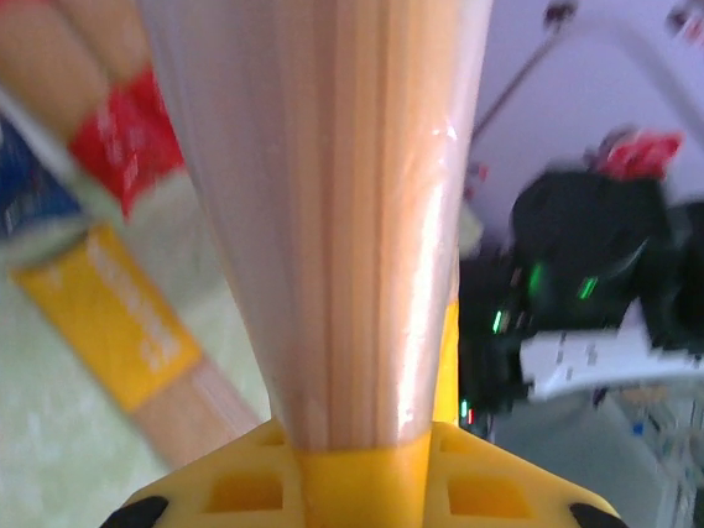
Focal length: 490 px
Could you estimate how far the spot at pixel (572, 236) is from the camera in inches? Just the number. 8.2
I need to know: is the spot at pixel (699, 406) nearer the camera than the spot at pixel (313, 496) is? No
What's the extra depth of the spot at pixel (563, 239) beyond the bag at (348, 192) in inches? Just the number. 6.2
how far away is the spot at pixel (168, 429) from the camera in this shot
Report lengths in inches. Just the number. 16.4
Using depth, how far is the bag at (348, 192) from the spot at pixel (256, 79) in inches? Just the number. 0.6
